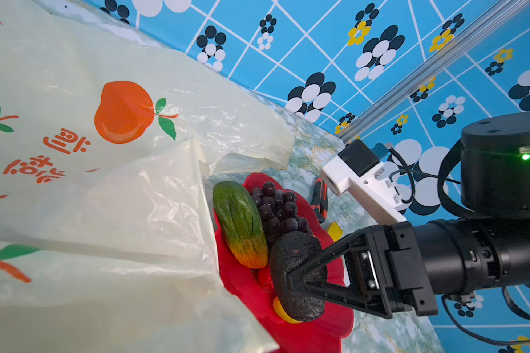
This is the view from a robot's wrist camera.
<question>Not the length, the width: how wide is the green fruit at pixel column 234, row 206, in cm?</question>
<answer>That'd be about 4.7 centimetres.</answer>
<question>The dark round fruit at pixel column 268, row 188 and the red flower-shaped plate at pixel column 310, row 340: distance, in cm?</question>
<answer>About 19.2 centimetres, straight-line.</answer>
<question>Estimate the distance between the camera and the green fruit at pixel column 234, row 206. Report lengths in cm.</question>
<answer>The green fruit at pixel column 234, row 206 sits about 27.6 centimetres away.</answer>
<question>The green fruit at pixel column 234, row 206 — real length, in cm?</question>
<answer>around 11.6 centimetres</answer>
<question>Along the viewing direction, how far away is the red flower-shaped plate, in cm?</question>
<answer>It's roughly 31.1 centimetres from the lens.</answer>
